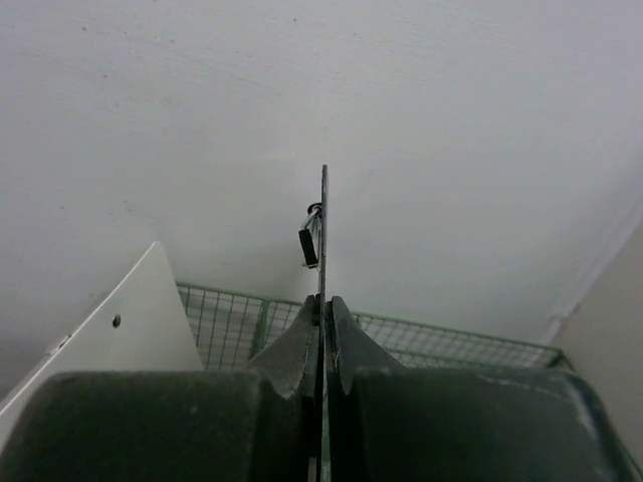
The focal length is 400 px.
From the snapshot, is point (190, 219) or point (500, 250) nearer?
point (190, 219)

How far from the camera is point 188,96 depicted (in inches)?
9.79

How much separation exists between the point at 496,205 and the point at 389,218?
9.0 cm

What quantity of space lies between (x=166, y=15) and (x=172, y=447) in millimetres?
254

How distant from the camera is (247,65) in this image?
0.24 metres

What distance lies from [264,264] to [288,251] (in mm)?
24

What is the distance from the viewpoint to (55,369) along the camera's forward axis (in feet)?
0.62

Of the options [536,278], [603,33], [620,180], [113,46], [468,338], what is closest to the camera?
[113,46]

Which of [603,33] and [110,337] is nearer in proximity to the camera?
[110,337]

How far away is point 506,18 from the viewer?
24.2cm

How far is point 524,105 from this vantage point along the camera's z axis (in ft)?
0.91

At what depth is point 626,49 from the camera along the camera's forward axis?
26.2 centimetres

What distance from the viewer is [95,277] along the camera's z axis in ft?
1.05

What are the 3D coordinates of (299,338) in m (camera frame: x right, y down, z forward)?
(-0.007, 0.024, 0.100)

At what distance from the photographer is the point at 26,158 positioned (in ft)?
0.85

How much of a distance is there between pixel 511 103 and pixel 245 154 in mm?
189

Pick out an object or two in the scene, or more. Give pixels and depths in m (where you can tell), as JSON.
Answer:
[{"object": "white board", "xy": [131, 321], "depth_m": 0.250}, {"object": "thin dark clipboard", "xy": [324, 216]}]

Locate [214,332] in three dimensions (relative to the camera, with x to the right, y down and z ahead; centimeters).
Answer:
(-10.3, 8.2, 36.4)
